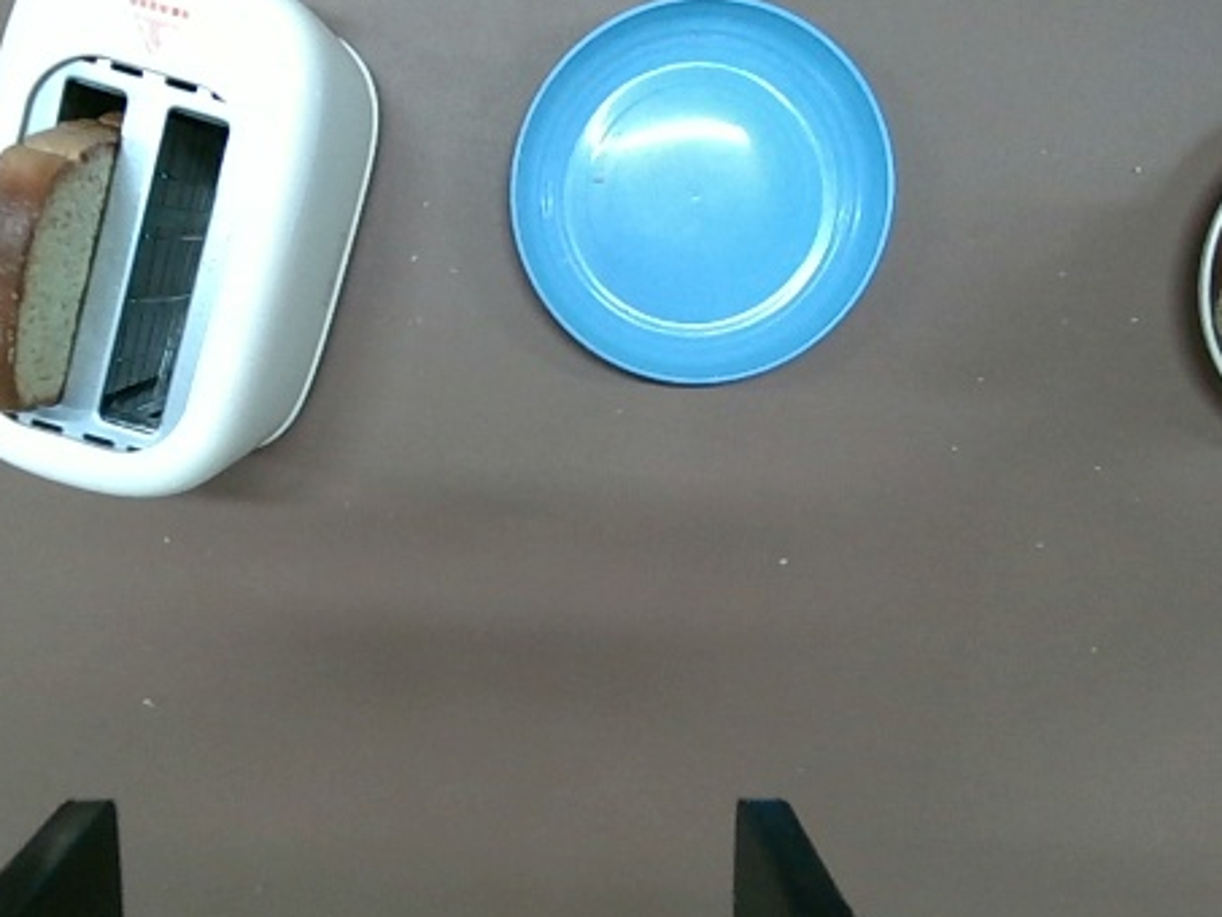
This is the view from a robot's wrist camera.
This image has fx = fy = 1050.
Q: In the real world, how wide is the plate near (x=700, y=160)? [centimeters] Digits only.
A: 19.8
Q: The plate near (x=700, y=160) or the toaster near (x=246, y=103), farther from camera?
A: plate
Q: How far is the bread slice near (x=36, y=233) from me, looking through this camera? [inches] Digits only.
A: 14.0
